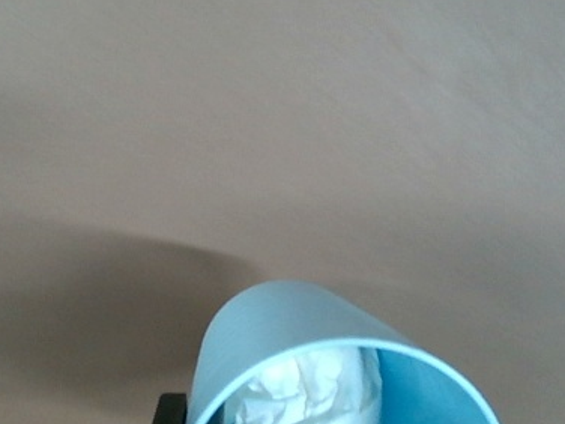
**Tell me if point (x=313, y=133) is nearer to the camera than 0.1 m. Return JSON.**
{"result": false}

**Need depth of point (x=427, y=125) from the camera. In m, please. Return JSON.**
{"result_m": 0.241}

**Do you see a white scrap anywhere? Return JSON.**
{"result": true}

